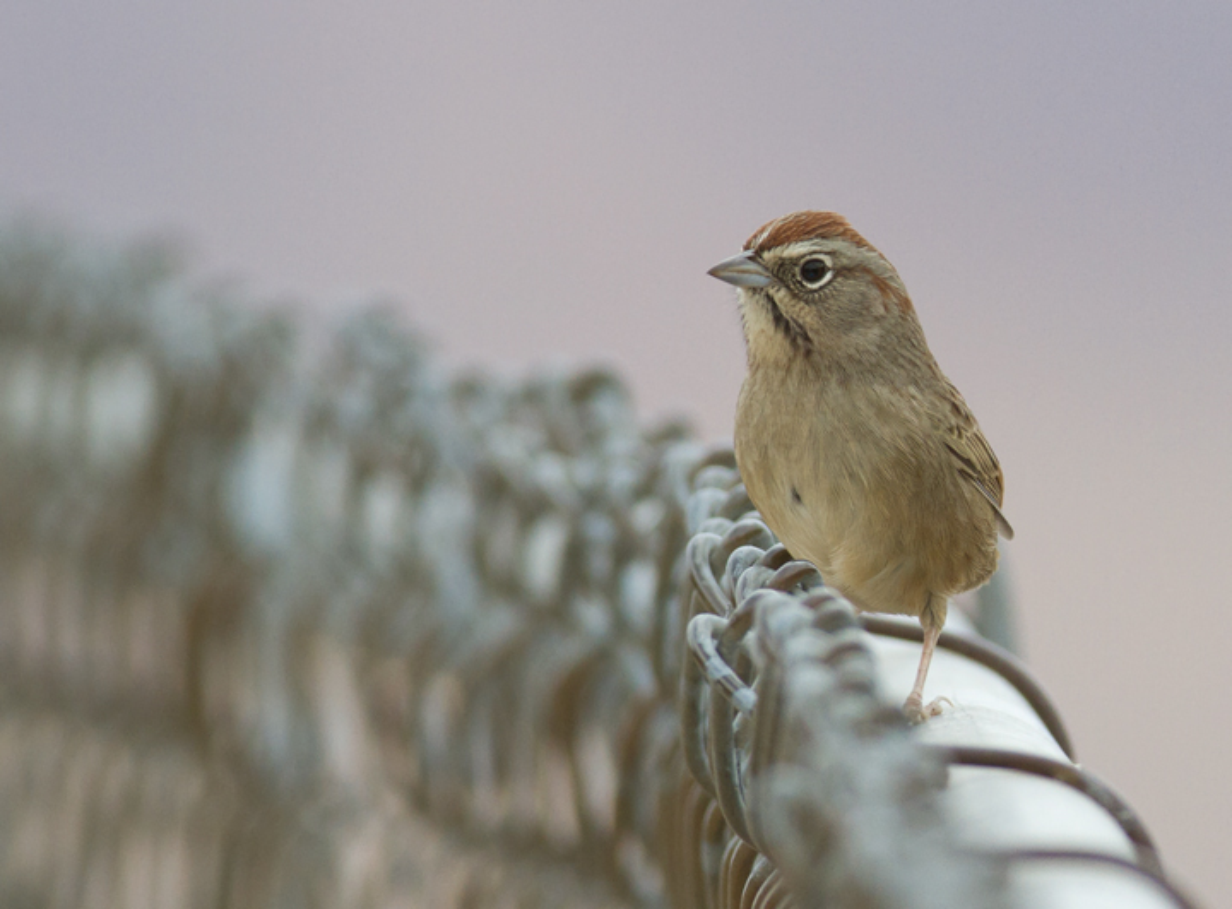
### Set the gripper width for the bird at (859, 430): how wide is it?
A: 28mm
B: 170mm
C: 93mm
D: 51mm
D: 51mm

